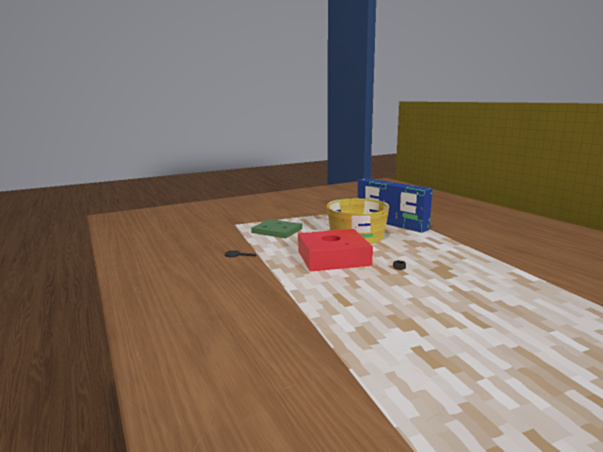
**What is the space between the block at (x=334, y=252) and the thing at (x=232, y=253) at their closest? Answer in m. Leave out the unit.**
0.066

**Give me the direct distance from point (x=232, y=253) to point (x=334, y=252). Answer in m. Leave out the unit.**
0.165

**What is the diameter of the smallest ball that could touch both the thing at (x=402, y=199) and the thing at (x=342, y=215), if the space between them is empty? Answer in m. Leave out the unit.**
0.038

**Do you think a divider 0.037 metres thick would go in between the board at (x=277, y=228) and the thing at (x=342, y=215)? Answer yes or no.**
yes

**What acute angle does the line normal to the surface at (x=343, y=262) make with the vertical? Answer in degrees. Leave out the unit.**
90

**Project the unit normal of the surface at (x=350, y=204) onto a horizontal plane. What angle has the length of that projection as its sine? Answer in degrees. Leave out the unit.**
83

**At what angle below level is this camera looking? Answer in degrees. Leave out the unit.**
17

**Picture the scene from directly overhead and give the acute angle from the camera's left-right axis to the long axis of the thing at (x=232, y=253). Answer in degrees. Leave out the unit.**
13

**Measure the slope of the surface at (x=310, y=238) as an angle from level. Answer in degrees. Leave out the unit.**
0

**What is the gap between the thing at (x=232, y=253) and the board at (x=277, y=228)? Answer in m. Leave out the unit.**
0.087

